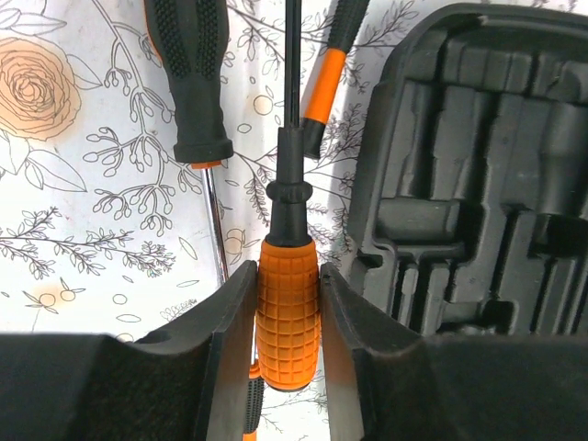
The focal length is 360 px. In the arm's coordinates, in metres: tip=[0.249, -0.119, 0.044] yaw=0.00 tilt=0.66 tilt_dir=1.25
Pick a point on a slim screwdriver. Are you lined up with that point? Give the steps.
Slim screwdriver: pixel (288, 308)
Where the gripper would land, going straight down: (287, 269)
Gap right in the image ≈ -0.004 m
Gap up in the image ≈ -0.006 m
Image right, in the arm's axes = (cos(yaw), sin(yaw)) = (cos(0.00), sin(0.00)) = (1.000, 0.000)
Image up, in the arm's axes = (-sin(yaw), cos(yaw)) = (0.000, 1.000)
Move = gap right × image right + gap up × image up = -0.004 × (1.000, 0.000) + (-0.006) × (0.000, 1.000) = (-0.004, -0.006) m
Target = tip + move = (0.249, -0.119) + (-0.004, -0.006) = (0.245, -0.125) m
Length of the move = √((-0.004)² + (-0.006)²) = 0.007 m
Lined up (within 0.02 m)? 0.007 < 0.02, so yes
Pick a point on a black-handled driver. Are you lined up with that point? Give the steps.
Black-handled driver: pixel (194, 83)
Where the gripper would land, going straight down: (287, 269)
Gap right in the image ≈ -0.033 m
Gap up in the image ≈ 0.074 m
Image right, in the arm's axes = (cos(yaw), sin(yaw)) = (cos(0.00), sin(0.00)) = (1.000, 0.000)
Image up, in the arm's axes = (-sin(yaw), cos(yaw)) = (0.000, 1.000)
Move = gap right × image right + gap up × image up = -0.033 × (1.000, 0.000) + 0.074 × (0.000, 1.000) = (-0.033, 0.074) m
Target = tip + move = (0.249, -0.119) + (-0.033, 0.074) = (0.216, -0.045) m
Length of the move = √((-0.033)² + 0.074²) = 0.081 m
Lined up (within 0.02 m)? 0.081 ≥ 0.02, so no
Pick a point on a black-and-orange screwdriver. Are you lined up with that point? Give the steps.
Black-and-orange screwdriver: pixel (326, 79)
Where the gripper would land, going straight down: (287, 269)
Gap right in the image ≈ 0.024 m
Gap up in the image ≈ 0.079 m
Image right, in the arm's axes = (cos(yaw), sin(yaw)) = (cos(0.00), sin(0.00)) = (1.000, 0.000)
Image up, in the arm's axes = (-sin(yaw), cos(yaw)) = (0.000, 1.000)
Move = gap right × image right + gap up × image up = 0.024 × (1.000, 0.000) + 0.079 × (0.000, 1.000) = (0.024, 0.079) m
Target = tip + move = (0.249, -0.119) + (0.024, 0.079) = (0.273, -0.040) m
Length of the move = √(0.024² + 0.079²) = 0.083 m
Lined up (within 0.02 m)? 0.083 ≥ 0.02, so no
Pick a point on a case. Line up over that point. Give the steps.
Case: pixel (478, 184)
Where the gripper would land, going straight down: (287, 269)
Gap right in the image ≈ 0.099 m
Gap up in the image ≈ 0.032 m
Image right, in the arm's axes = (cos(yaw), sin(yaw)) = (cos(0.00), sin(0.00)) = (1.000, 0.000)
Image up, in the arm's axes = (-sin(yaw), cos(yaw)) = (0.000, 1.000)
Move = gap right × image right + gap up × image up = 0.099 × (1.000, 0.000) + 0.032 × (0.000, 1.000) = (0.099, 0.032) m
Target = tip + move = (0.249, -0.119) + (0.099, 0.032) = (0.348, -0.087) m
Length of the move = √(0.099² + 0.032²) = 0.104 m
Already lined up (within 0.02 m)? 0.104 ≥ 0.02, so no
